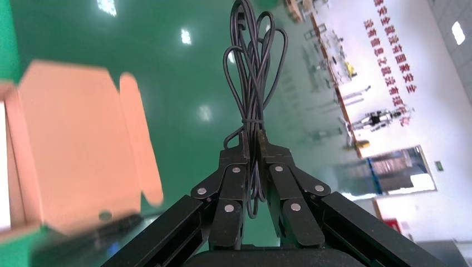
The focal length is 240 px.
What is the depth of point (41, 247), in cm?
39.6
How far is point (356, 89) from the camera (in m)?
4.06
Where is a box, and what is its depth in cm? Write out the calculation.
Location: (82, 165)
Endpoints: (65, 64), (82, 230)
Size in the image = √((82 − 65)² + (230 − 64)²) = 167 px
Actual size ≈ 29.6 cm
Distance = focal length × actual size / size in the image = 240 × 29.6 / 167 = 42.5 cm
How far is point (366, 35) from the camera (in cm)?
395.5
